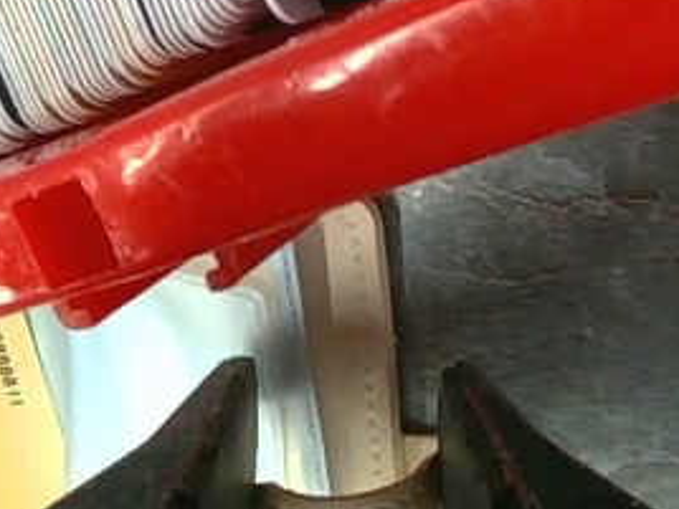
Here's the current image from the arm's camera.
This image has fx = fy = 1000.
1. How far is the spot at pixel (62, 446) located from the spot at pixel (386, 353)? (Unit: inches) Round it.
3 in.
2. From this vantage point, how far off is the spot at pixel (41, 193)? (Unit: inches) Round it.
3 in.
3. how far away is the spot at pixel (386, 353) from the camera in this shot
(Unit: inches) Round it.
6 in.
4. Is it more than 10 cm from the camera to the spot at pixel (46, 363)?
Yes.
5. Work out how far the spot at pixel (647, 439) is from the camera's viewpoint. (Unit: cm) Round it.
14 cm.
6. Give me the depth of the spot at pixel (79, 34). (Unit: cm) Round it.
9 cm.
